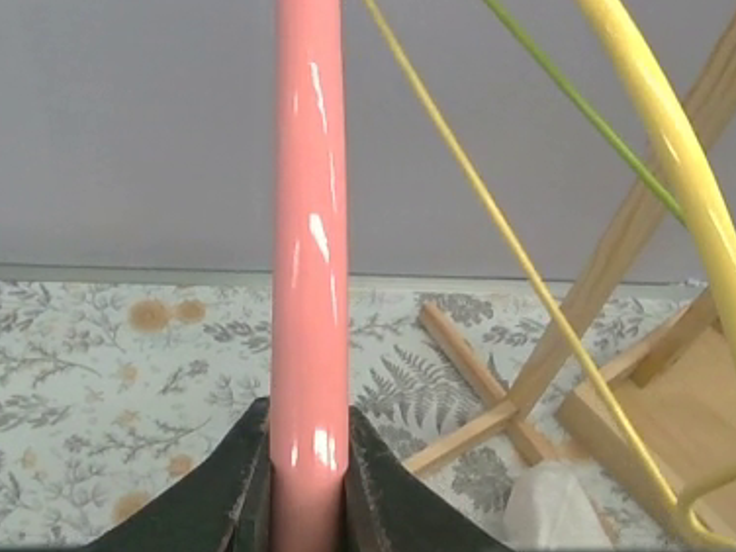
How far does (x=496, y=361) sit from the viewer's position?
76.6 centimetres

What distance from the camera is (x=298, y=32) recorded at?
0.128 metres

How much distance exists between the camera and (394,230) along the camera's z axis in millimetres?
785

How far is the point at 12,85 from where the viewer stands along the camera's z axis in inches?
24.20

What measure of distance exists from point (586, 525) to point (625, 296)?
345mm

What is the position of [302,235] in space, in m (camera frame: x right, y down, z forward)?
(-0.010, -0.006, 0.115)

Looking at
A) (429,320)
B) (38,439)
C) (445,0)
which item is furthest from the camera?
(429,320)

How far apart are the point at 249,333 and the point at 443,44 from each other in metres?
0.319

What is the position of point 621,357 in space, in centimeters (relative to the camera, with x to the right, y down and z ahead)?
(23.4, 7.6, 72.4)

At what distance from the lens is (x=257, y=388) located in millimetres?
706

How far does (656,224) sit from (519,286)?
1.122 feet

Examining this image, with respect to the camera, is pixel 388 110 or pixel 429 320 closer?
pixel 388 110

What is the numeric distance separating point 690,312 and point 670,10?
0.247 metres

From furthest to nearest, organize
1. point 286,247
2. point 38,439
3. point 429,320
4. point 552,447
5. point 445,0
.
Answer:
point 429,320 → point 552,447 → point 38,439 → point 445,0 → point 286,247

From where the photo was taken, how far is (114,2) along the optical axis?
1.871 feet

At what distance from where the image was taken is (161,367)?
0.705 m

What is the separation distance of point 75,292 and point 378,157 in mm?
326

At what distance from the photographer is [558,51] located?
64.3cm

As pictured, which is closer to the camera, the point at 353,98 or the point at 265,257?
the point at 353,98

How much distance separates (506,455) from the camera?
0.699m

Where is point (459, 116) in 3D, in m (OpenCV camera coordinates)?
(0.078, -0.138, 0.684)

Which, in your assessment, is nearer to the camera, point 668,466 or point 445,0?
point 445,0

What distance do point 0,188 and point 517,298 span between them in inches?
20.64
